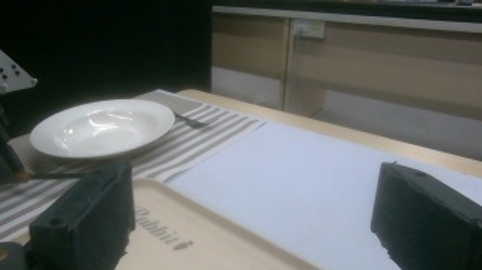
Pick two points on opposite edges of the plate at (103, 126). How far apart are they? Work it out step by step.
Physical size ≈ 20.5 cm
Opposite edges: (31, 140), (174, 119)
Apparent size = √((174 − 31)² + (140 − 119)²) = 145 px
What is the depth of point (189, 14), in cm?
91.4
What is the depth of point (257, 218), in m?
0.359
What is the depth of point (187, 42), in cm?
93.8
